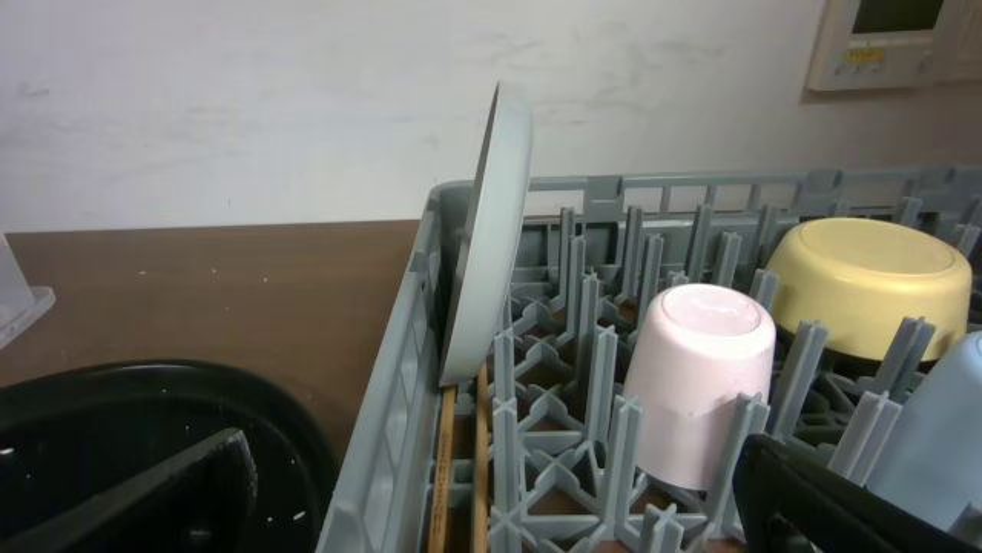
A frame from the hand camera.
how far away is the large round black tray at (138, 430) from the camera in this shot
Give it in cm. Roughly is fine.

33 cm.

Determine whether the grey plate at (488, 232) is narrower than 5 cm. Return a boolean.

True

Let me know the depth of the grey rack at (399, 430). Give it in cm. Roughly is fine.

23 cm.

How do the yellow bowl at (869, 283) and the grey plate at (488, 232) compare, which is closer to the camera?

The grey plate.

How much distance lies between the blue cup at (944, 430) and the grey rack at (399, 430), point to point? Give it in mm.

229 mm.

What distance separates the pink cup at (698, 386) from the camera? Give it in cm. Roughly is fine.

22 cm.

